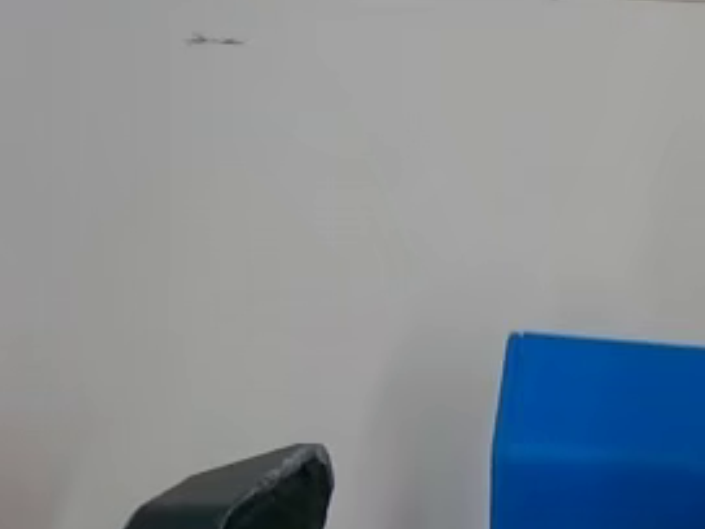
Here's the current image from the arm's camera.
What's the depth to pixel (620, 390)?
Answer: Close to 10.8 cm.
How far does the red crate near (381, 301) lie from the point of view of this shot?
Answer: There isn't a red crate in this view.
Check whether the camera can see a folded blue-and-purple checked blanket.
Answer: no
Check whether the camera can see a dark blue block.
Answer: yes
